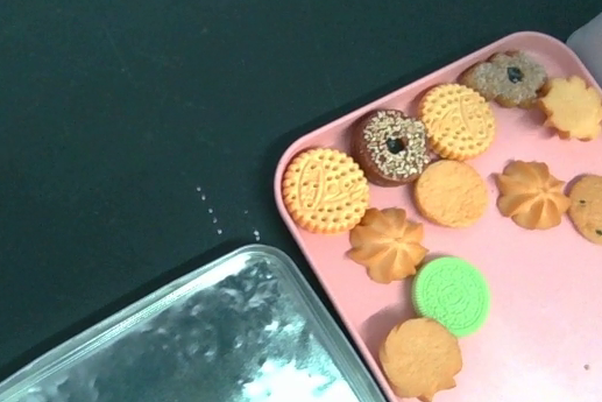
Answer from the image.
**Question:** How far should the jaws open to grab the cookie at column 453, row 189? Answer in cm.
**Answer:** 4.4 cm

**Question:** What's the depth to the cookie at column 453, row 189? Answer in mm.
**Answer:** 290 mm

